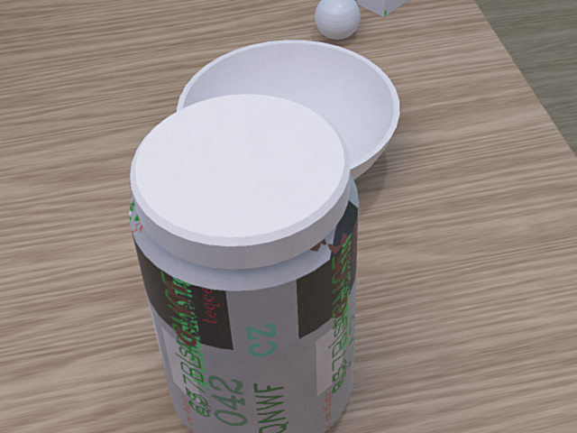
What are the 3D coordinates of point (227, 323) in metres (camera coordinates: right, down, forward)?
(-0.021, 0.036, 0.303)

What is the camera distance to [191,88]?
486 mm

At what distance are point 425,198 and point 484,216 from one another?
3.2 centimetres

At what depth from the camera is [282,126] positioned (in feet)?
1.03

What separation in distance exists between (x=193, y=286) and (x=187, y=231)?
0.070 ft

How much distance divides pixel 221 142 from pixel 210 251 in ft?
0.15

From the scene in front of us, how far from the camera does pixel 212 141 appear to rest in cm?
31.1

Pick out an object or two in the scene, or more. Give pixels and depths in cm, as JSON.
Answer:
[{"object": "jar", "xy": [249, 262], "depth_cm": 28.5}]

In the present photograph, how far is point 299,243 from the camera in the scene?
287 millimetres

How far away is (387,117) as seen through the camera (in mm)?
476

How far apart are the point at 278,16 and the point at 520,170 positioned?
0.664 ft

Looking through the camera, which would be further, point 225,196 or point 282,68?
point 282,68

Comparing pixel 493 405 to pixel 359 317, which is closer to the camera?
pixel 493 405

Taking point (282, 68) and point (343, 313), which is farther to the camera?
point (282, 68)

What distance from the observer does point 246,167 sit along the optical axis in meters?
0.30

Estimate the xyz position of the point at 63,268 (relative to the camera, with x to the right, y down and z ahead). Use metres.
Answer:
(-0.112, 0.026, 0.449)

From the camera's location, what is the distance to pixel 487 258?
1.458 feet

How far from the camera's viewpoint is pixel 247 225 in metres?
0.28
